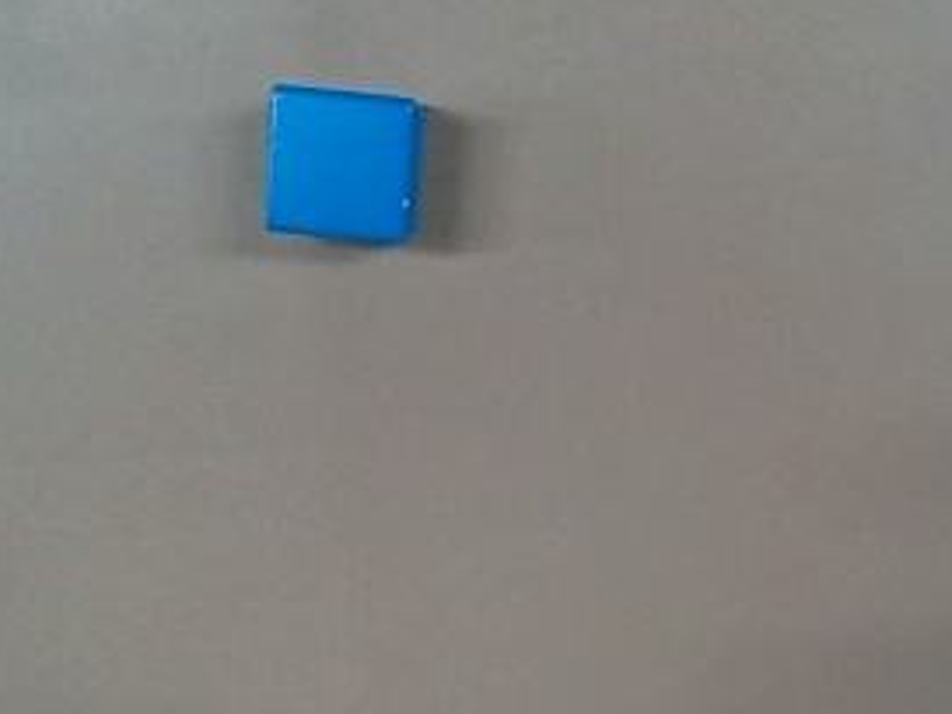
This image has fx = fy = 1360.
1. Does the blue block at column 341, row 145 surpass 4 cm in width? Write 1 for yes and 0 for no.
1
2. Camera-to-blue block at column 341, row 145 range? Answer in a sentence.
It's 46.0 cm away.
